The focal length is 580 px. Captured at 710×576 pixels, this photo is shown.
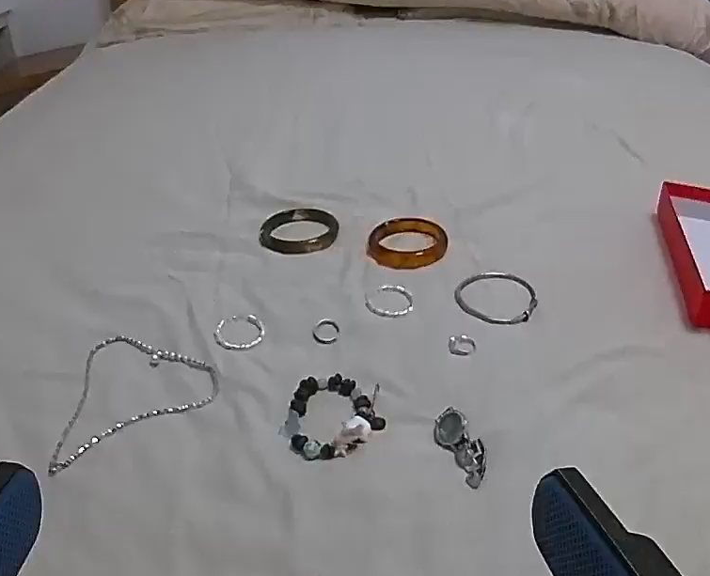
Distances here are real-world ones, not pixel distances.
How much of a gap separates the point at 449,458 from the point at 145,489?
0.189m

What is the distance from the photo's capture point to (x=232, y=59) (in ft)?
3.744

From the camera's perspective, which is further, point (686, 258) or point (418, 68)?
point (418, 68)

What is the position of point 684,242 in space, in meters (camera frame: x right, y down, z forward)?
(0.309, -0.043, 0.477)

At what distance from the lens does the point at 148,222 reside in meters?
0.595

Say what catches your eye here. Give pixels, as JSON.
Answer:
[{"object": "beaded bracelet", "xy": [333, 428]}, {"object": "chain necklace", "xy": [134, 409]}]

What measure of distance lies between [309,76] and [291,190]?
0.467m

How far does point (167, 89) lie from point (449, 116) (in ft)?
1.775

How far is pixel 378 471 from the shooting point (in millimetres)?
339

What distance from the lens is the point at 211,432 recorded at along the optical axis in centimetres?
36.3

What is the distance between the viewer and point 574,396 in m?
0.383

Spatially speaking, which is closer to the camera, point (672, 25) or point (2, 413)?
point (2, 413)

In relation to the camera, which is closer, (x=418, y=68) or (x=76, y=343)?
(x=76, y=343)

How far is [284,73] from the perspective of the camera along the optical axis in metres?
1.031

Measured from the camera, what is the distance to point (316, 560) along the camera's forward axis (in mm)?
289

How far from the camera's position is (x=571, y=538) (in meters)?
0.090

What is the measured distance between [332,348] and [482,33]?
3.772 ft

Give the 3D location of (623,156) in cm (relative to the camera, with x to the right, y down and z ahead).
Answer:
(36.7, -17.7, 71.4)
